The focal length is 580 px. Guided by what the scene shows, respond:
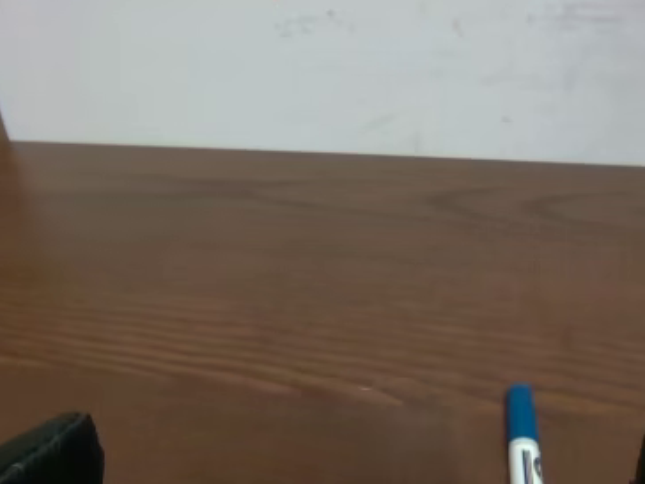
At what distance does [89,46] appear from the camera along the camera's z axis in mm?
660

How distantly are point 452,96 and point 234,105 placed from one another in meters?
0.240

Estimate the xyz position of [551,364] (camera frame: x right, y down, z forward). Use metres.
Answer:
(0.138, 0.073, 0.336)

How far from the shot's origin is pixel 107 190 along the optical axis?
603 mm

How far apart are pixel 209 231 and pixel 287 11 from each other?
241 mm

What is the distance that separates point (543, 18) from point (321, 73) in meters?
0.223

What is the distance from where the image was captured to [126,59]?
0.656 metres

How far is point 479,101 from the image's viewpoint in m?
0.574

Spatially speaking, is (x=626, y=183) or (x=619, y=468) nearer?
(x=619, y=468)

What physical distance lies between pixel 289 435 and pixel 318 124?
40.1 cm

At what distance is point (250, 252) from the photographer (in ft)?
1.552

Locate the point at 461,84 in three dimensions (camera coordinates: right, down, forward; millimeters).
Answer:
(140, -159, 570)

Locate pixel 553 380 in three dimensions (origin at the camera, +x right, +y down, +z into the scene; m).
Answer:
(0.134, 0.080, 0.325)

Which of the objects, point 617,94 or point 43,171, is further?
point 43,171

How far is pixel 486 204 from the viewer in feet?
1.691

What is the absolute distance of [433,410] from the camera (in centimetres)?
31.4

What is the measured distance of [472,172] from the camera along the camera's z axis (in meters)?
0.574

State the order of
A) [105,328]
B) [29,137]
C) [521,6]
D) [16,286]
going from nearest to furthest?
[105,328]
[16,286]
[521,6]
[29,137]

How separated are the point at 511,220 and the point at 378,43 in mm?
226

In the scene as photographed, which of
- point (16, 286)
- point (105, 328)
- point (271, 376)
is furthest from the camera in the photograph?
point (16, 286)

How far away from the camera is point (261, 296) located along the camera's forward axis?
420mm

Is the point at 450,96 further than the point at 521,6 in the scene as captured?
Yes

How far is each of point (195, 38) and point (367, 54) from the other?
0.612 feet
